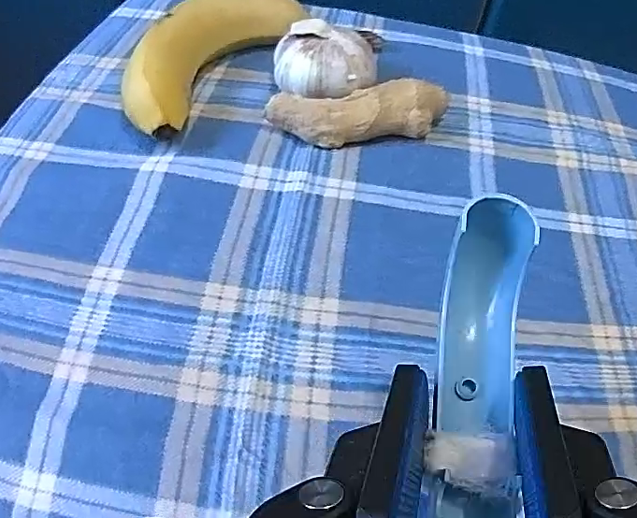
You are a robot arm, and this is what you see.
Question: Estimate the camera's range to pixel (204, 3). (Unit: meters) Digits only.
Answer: 0.299

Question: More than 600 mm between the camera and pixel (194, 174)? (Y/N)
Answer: N.

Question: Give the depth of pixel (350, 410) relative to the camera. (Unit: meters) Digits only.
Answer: 0.188

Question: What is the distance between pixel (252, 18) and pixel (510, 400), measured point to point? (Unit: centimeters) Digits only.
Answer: 27.2

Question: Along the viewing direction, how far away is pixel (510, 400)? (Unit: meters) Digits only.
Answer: 0.117

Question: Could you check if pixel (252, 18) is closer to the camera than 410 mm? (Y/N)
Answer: Y.

